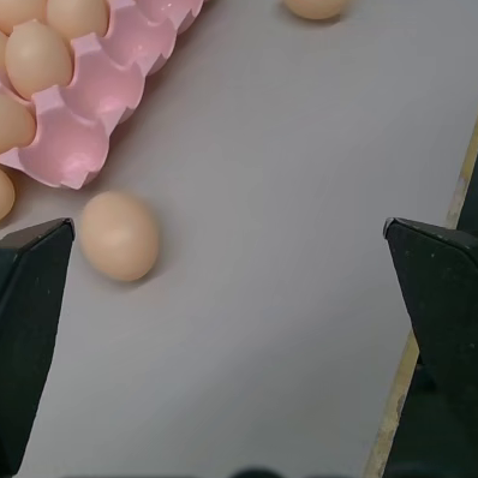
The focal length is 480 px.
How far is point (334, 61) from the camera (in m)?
0.31
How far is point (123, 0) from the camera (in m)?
0.30
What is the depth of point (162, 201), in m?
0.27
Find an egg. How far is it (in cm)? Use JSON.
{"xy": [118, 225], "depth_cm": 22.5}
